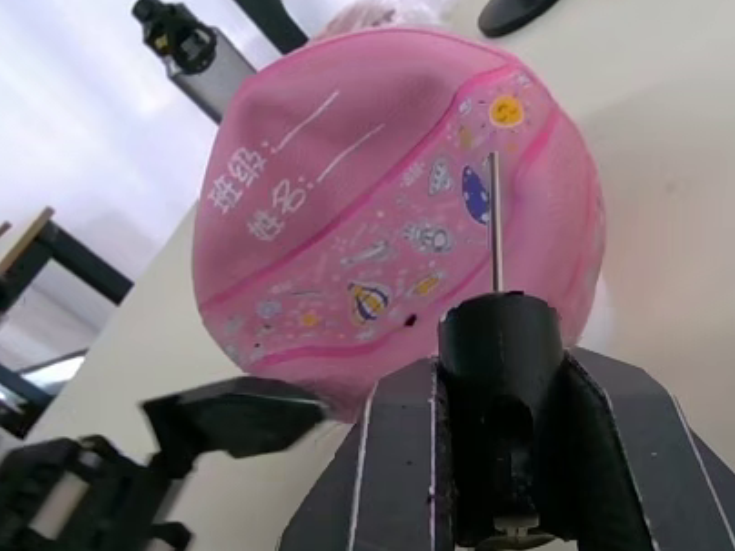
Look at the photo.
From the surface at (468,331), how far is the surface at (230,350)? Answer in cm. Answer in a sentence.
From the surface at (468,331) to the surface at (230,350) it is 24.1 centimeters.

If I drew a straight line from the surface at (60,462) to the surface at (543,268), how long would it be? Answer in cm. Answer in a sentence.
The Euclidean distance from the surface at (60,462) to the surface at (543,268) measures 16.6 centimeters.

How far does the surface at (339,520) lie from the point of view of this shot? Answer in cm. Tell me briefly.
The depth at the surface at (339,520) is 6.4 centimeters.

